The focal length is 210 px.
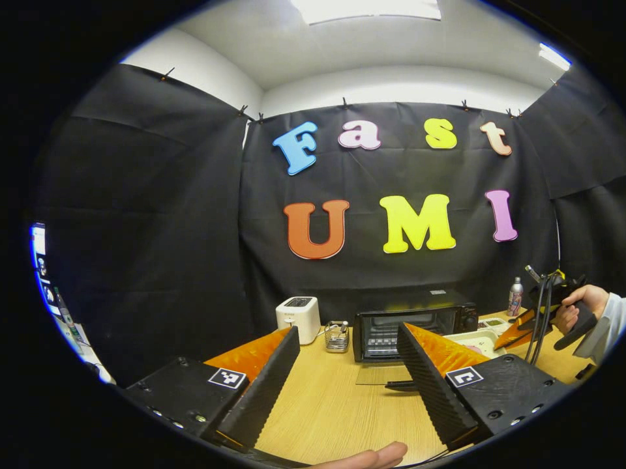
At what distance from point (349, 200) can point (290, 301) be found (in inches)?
22.18

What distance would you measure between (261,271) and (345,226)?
1.562ft

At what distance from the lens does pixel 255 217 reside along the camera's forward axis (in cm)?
100.2

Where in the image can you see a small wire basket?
(336, 336)

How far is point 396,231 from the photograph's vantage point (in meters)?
0.859

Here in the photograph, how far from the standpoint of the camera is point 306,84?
4.058 feet

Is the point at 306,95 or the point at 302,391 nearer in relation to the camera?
the point at 302,391

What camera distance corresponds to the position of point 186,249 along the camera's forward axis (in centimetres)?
73.0

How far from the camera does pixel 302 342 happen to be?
611mm

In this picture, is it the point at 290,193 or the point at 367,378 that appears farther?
the point at 290,193

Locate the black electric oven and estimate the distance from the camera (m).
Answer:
(382,331), 0.601 m

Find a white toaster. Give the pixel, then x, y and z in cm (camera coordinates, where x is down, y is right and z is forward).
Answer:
(298,318), at (30.3, -5.3, 61.5)

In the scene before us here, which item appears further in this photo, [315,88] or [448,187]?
[315,88]

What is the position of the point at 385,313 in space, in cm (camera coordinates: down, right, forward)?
(21.5, 16.6, 43.9)

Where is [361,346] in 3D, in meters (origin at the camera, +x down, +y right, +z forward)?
(0.330, 0.113, 0.457)

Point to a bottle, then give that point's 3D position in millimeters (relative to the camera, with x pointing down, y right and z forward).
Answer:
(515, 296), at (267, 732, 460)

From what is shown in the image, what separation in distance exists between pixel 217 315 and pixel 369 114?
4.557 feet

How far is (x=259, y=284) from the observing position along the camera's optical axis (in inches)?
39.34

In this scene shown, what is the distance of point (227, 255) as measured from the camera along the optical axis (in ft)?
2.958

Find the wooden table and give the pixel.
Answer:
[340,417]

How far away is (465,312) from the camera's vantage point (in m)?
0.367

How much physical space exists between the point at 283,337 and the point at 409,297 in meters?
0.549
